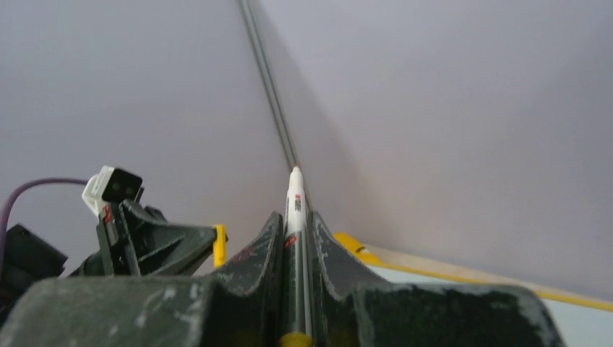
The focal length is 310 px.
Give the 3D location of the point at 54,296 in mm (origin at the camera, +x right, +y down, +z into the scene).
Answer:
(-27, 13, 33)

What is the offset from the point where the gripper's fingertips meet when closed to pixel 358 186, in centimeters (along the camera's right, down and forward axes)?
(15.4, 1.2, 76.1)

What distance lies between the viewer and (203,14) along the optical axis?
0.850 m

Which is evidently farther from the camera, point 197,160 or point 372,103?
point 197,160

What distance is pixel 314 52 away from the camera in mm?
832

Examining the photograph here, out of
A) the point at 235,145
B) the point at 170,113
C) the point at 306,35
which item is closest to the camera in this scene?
the point at 170,113

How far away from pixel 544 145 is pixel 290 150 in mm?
676

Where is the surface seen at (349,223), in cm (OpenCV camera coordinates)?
(13.6, 15.1, 99.4)

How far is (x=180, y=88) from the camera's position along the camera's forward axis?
0.800m

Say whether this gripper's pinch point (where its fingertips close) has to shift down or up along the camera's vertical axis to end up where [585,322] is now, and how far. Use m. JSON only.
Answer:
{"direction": "down", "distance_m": 0.126}

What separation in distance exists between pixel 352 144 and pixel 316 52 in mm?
263

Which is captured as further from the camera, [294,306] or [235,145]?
[235,145]

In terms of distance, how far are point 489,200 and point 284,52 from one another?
0.661 m

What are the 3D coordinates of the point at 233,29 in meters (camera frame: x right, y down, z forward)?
(-0.215, -0.428, 0.910)

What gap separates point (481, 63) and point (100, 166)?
2.660 ft

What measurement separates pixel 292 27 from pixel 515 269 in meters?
0.808

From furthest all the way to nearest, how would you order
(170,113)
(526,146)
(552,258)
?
(170,113)
(552,258)
(526,146)

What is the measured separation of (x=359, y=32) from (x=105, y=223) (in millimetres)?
645

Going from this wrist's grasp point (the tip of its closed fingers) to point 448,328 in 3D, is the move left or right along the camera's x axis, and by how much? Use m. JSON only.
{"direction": "right", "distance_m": 0.018}

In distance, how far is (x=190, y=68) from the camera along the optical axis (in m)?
0.820

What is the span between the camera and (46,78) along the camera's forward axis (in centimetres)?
62.6

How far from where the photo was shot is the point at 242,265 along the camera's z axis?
0.085 metres

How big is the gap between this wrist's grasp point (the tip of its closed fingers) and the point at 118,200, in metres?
0.300

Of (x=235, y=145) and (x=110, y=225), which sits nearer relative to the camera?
(x=110, y=225)

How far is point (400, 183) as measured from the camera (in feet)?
2.637

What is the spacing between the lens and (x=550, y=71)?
51.4cm

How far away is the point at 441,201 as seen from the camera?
2.441 feet
